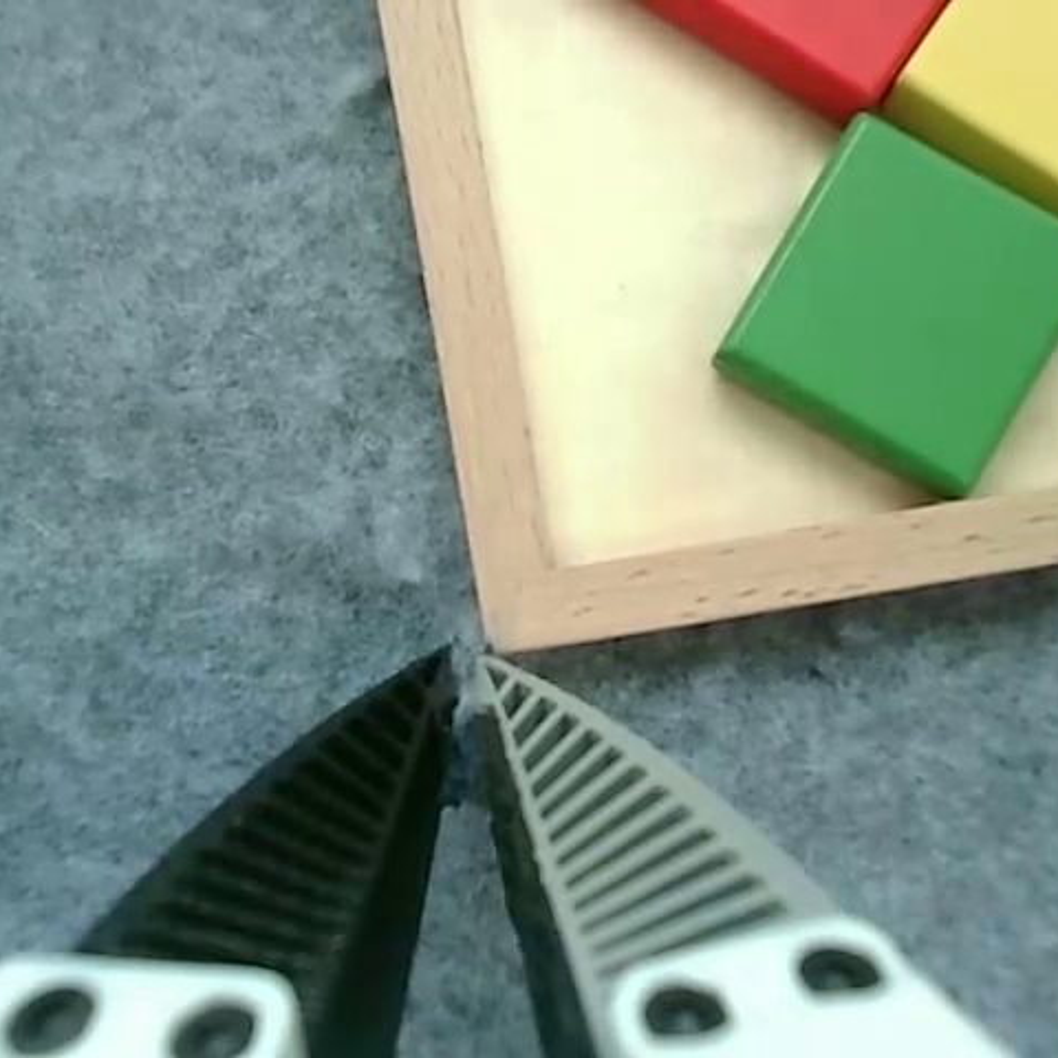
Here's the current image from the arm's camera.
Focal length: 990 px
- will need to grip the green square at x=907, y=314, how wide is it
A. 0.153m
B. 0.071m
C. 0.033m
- C
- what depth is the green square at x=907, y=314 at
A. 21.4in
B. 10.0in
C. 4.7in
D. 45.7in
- C
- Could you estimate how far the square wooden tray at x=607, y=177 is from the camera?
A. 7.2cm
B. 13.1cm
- B
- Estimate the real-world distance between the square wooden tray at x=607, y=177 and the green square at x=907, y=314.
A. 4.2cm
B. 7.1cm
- A
